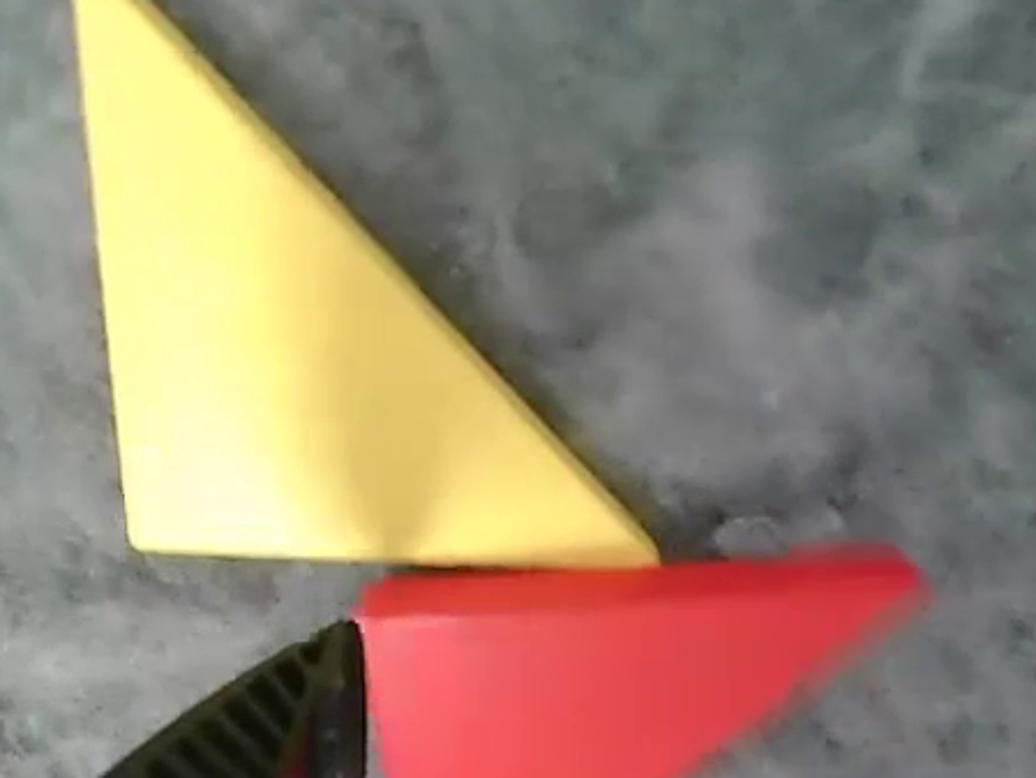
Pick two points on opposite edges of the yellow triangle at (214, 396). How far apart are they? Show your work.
True size ~ 4.6 cm
Edges: (123, 482), (377, 246)
Size in the image = sqrt((377 - 123)**2 + (482 - 246)**2) = 347 px
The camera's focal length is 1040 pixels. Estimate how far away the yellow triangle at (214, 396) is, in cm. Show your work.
Distance = focal length * true size / size in the image = 1040 * 4.6 / 347 = 13.8 cm
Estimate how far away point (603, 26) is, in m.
0.12
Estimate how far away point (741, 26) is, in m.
0.12
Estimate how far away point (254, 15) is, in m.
0.12
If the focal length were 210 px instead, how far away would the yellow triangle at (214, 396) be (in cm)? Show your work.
Distance = focal length * true size / size in the image = 210 * 4.6 / 347 = 2.8 cm
